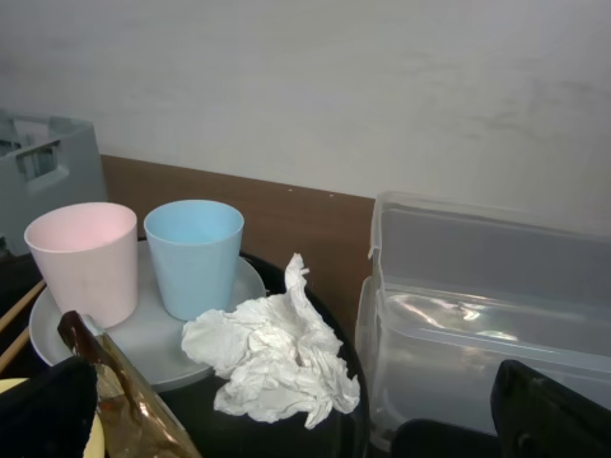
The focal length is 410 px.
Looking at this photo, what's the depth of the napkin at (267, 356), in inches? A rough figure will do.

11 inches or so.

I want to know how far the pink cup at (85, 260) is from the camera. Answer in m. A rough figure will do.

About 0.28 meters.

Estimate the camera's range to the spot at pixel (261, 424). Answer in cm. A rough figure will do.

28 centimeters.

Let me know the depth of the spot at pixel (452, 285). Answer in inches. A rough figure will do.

Roughly 17 inches from the viewpoint.

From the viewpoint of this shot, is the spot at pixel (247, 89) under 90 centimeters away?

yes

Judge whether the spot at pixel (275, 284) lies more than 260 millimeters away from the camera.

yes

